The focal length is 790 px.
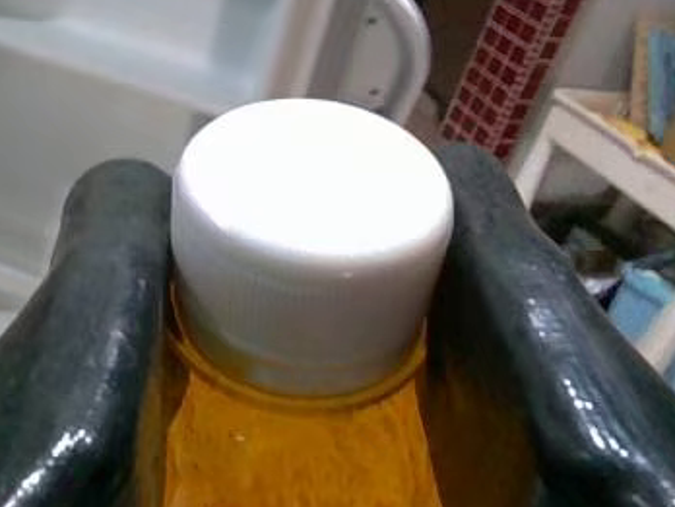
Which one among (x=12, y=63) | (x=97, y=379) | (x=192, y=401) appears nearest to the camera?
(x=97, y=379)

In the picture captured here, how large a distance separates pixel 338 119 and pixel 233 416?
3.4cm

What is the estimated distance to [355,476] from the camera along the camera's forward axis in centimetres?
9.2

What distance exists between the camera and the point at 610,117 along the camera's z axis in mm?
1674

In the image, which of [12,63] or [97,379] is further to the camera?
[12,63]

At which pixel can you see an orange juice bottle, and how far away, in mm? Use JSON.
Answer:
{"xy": [301, 486], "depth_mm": 92}

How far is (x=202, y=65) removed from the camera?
638mm

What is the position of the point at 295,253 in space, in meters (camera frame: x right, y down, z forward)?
(-0.004, 0.000, 0.071)

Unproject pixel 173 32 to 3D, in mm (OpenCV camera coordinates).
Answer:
(-138, -186, 630)

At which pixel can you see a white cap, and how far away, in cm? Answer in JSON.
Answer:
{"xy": [309, 236], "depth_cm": 7.2}

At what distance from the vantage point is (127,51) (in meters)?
0.63

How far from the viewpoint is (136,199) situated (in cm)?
8.2

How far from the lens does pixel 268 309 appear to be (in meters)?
0.07

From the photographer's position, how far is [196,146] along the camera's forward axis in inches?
3.15

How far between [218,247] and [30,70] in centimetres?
61.8

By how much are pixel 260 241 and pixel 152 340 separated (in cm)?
1.3

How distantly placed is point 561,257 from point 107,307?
4.4 centimetres

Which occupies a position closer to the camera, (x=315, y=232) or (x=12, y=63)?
(x=315, y=232)

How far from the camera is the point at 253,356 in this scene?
7.8 cm
